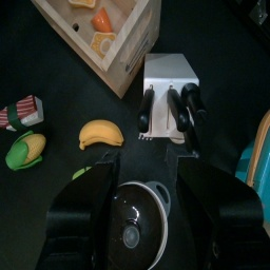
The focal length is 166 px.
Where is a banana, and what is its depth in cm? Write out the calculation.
Pixel: (100, 134)
Edge pixels: (79, 136), (121, 131)
Apparent size = √((121 - 79)² + (136 - 131)²) = 42 px
True size ≈ 8.3 cm
Depth = focal length · true size / apparent size = 166 · 8.3 / 42 = 32.8 cm
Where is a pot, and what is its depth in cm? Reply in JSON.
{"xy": [137, 227], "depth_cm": 25.2}
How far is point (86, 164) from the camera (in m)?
0.342
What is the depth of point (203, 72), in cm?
33.0
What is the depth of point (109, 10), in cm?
33.9
